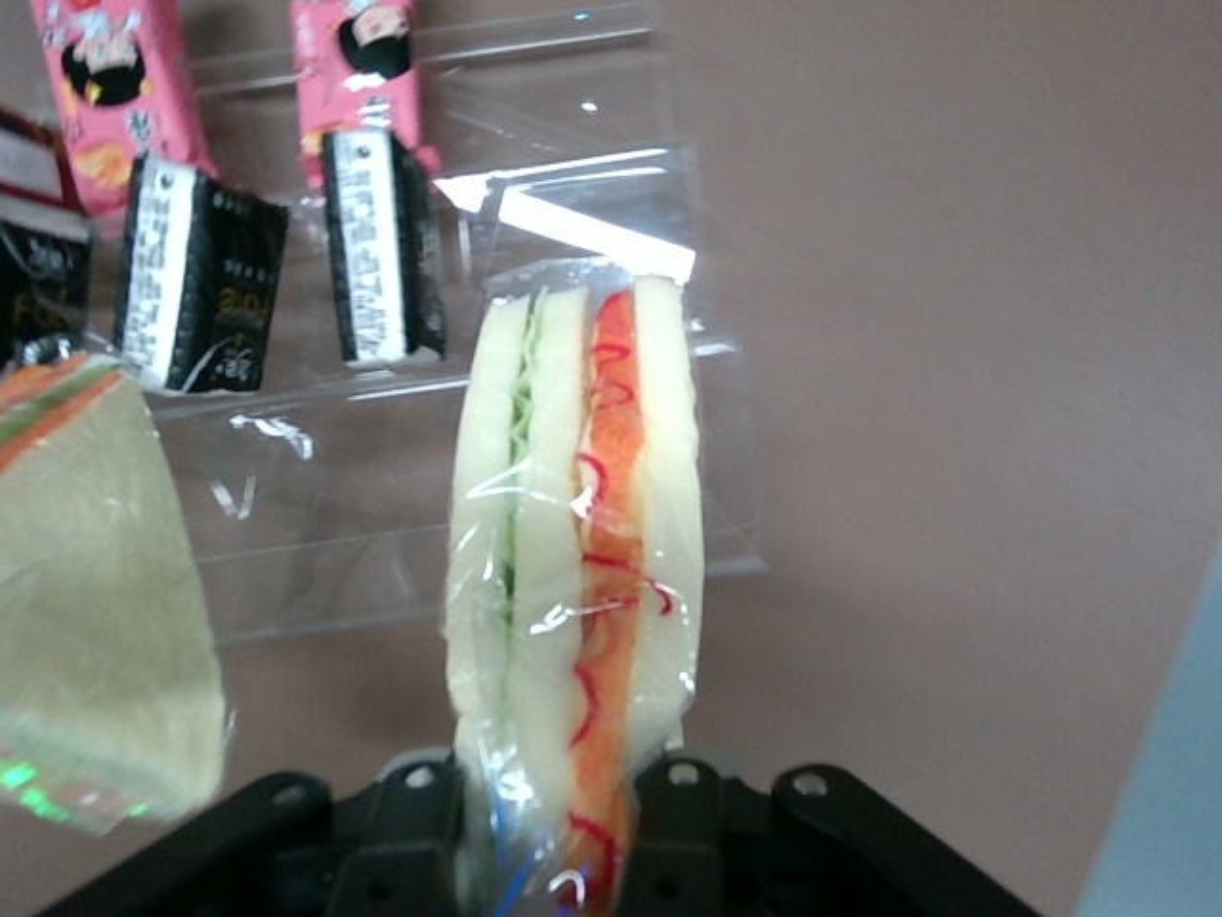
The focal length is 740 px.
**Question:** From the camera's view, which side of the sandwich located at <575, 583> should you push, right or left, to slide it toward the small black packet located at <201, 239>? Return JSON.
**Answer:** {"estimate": "right"}

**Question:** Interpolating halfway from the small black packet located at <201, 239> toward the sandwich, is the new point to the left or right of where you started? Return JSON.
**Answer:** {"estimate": "right"}

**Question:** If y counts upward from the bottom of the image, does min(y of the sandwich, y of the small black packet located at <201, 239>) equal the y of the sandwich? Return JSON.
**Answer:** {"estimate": "yes"}

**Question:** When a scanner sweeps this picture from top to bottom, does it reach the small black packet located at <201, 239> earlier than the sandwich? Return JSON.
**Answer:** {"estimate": "yes"}

